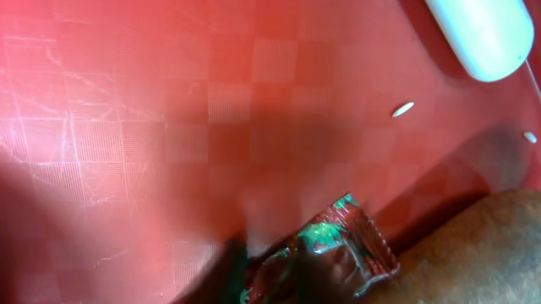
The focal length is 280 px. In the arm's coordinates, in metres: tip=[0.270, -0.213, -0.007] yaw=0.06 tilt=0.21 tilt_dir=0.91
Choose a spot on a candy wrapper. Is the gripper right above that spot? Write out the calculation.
Candy wrapper: pixel (342, 247)
Where the gripper would land: (266, 242)
Error right in the picture ≈ 0.024 m
Error up in the picture ≈ 0.004 m
Picture right, in the arm's axes = (cos(yaw), sin(yaw)) = (cos(0.06), sin(0.06)) = (0.998, 0.060)
Picture up, in the arm's axes = (-sin(yaw), cos(yaw)) = (-0.060, 0.998)
Move = error right * picture right + error up * picture up = 0.024 * (0.998, 0.060) + 0.004 * (-0.060, 0.998) = (0.024, 0.005) m
New position = tip + move = (0.270, -0.213) + (0.024, 0.005) = (0.294, -0.208) m
Distance to move = sqrt(0.024^2 + 0.005^2) = 0.025 m
Lined up (within 0.02 m)? 0.025 >= 0.02, so no
